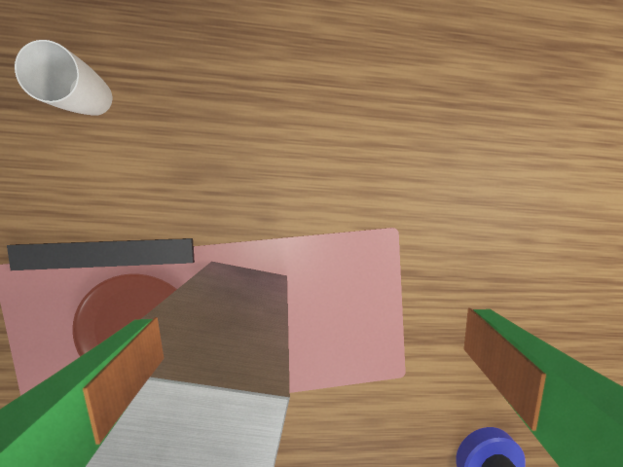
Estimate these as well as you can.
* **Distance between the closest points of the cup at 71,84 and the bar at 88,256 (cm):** 14
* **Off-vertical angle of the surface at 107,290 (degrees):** 71
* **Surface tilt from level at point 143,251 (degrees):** 0
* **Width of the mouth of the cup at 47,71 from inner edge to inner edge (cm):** 5
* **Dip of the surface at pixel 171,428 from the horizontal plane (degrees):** 0
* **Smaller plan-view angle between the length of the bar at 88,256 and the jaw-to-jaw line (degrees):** 0
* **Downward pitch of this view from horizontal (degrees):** 82
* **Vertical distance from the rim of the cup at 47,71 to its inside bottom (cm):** 6
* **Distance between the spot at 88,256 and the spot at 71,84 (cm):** 19
